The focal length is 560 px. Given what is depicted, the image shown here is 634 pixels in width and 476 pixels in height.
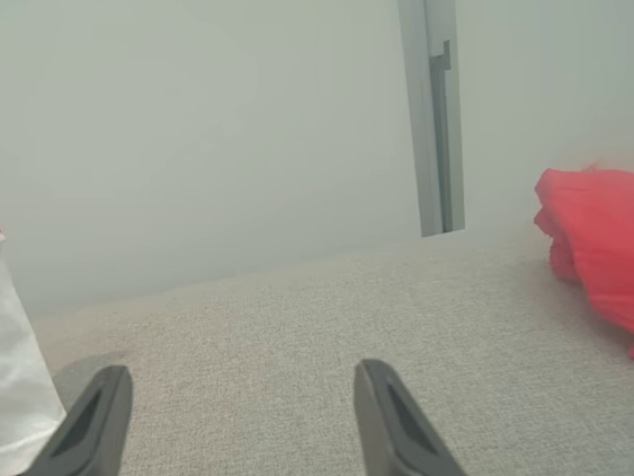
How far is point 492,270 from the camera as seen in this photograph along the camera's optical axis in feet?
1.453

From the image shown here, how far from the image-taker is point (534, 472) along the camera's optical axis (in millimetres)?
247

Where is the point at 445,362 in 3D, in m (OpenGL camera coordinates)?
(0.074, -0.073, -0.329)

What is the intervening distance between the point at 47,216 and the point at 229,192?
0.889ft

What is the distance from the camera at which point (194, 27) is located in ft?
2.423

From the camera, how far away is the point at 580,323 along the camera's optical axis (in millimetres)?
352

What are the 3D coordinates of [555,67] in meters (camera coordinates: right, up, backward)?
(0.300, 0.213, -0.802)

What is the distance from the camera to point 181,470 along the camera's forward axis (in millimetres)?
269

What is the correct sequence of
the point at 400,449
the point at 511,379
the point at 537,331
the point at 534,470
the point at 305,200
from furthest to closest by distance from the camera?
the point at 305,200 > the point at 537,331 > the point at 511,379 > the point at 534,470 > the point at 400,449

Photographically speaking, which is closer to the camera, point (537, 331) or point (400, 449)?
point (400, 449)

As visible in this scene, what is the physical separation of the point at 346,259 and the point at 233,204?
13.14 inches

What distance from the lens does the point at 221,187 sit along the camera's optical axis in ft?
2.647

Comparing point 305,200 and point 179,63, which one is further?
point 305,200

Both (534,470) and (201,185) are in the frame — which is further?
(201,185)

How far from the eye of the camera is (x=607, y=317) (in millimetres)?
319

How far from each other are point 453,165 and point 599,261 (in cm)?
51.2

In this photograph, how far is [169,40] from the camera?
740 millimetres

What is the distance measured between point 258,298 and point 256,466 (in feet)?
0.685

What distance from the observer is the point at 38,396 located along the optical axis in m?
0.271

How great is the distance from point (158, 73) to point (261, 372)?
53.4cm

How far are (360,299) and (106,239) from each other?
0.522m

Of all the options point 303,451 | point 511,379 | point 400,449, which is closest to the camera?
point 400,449

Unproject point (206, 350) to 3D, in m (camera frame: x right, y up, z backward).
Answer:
(-0.078, -0.079, -0.382)
